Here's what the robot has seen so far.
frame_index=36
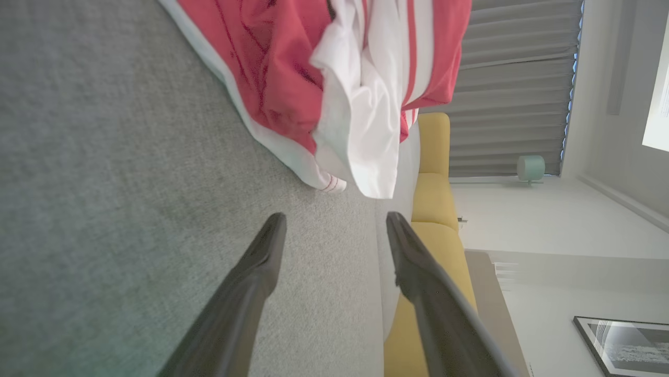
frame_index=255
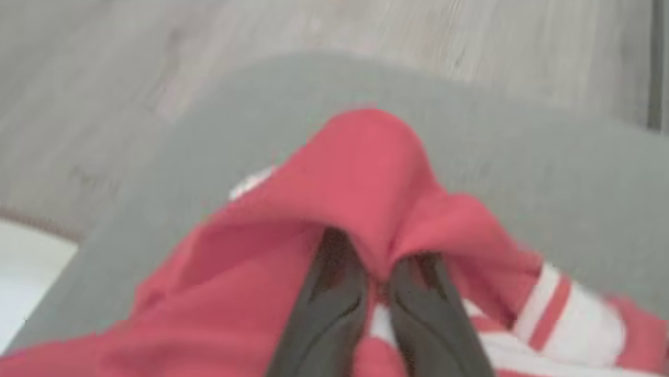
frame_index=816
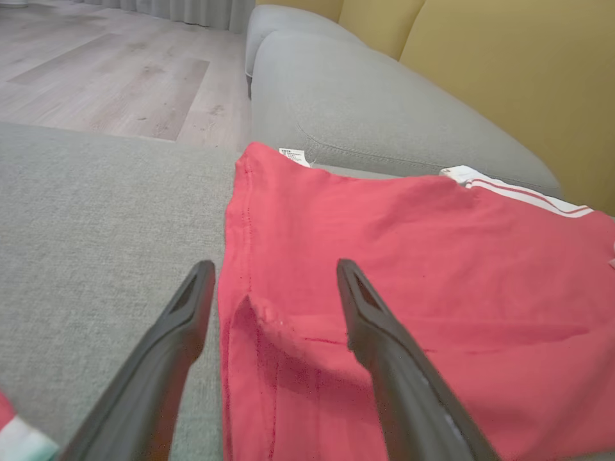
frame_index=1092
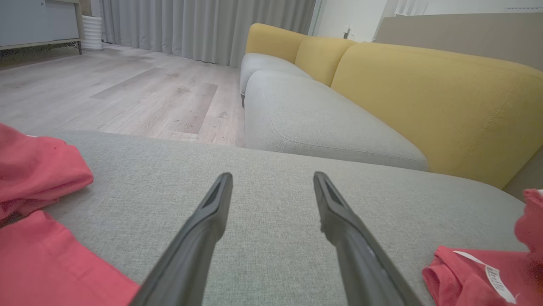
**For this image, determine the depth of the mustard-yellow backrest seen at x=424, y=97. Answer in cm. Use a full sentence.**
By my estimate, the mustard-yellow backrest seen at x=424, y=97 is 77.4 cm from the camera.

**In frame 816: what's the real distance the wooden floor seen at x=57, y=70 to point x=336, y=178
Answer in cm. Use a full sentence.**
The direct distance between the wooden floor seen at x=57, y=70 and point x=336, y=178 works out to 167.8 cm.

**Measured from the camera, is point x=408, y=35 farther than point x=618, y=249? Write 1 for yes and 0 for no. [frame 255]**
1

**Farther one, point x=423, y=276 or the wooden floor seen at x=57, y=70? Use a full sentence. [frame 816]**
Between point x=423, y=276 and the wooden floor seen at x=57, y=70, the one lying at greater depth is the wooden floor seen at x=57, y=70.

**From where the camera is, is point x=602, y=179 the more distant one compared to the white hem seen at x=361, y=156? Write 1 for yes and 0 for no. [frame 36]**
1

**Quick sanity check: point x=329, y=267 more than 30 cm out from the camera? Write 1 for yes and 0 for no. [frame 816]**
0

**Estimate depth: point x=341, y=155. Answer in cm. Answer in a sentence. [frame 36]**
The distance between the camera and point x=341, y=155 comes out to 10.4 cm.

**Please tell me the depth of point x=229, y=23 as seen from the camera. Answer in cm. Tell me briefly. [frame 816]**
Point x=229, y=23 is at a depth of 297.6 cm.

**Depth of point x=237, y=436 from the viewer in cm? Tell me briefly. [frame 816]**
The depth of point x=237, y=436 is 10.3 cm.

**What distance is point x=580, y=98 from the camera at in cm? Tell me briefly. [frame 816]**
The distance between the lens and point x=580, y=98 is 68.2 cm.

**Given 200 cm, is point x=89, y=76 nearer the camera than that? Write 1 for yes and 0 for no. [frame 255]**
1

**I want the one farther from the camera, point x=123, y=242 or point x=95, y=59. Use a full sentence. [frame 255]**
Looking at point x=123, y=242 and point x=95, y=59, the one further back is point x=95, y=59.

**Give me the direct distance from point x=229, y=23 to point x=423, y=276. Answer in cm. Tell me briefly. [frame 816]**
The Euclidean distance from point x=229, y=23 to point x=423, y=276 measures 352.2 cm.

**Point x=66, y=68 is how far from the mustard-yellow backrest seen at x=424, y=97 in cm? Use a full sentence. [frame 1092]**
The vector from the mustard-yellow backrest seen at x=424, y=97 to point x=66, y=68 has a length of 251.1 cm.

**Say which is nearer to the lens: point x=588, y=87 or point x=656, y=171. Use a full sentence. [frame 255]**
Comparing point x=588, y=87 and point x=656, y=171, the smaller distance from the camera belongs to point x=656, y=171.

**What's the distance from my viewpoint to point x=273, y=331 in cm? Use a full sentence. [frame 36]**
From where the picture was taken, point x=273, y=331 is about 14.4 cm away.

